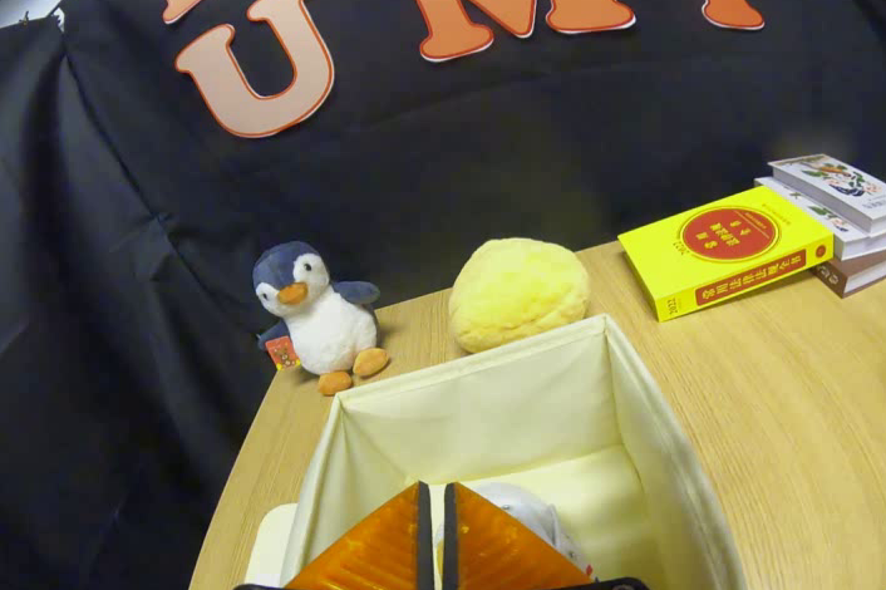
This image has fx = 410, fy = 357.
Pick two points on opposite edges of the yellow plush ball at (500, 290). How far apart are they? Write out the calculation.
True size ≈ 15.4 cm
Opposite edges: (449, 307), (582, 265)
Size in pixels = sqrt((582 - 449)^2 + (307 - 265)^2) = 139 px
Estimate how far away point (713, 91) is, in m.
0.463
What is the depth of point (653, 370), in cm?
37.4
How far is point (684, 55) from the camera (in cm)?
43.5
